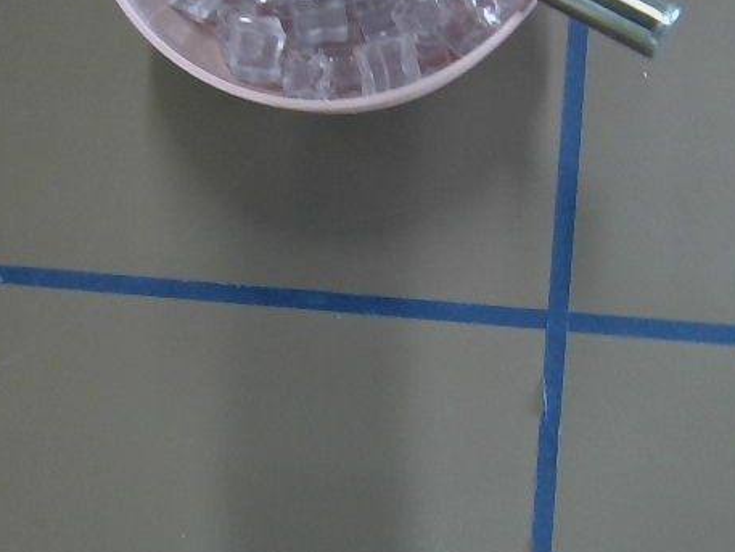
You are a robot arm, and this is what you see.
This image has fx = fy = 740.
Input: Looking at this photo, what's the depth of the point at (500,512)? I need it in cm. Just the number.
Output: 37.0
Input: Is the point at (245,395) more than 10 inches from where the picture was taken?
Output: yes
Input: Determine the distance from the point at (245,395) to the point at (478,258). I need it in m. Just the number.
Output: 0.137
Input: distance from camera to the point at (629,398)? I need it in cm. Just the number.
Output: 36.3
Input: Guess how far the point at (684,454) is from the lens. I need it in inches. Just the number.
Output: 14.2
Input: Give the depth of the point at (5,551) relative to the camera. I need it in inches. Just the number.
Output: 15.7
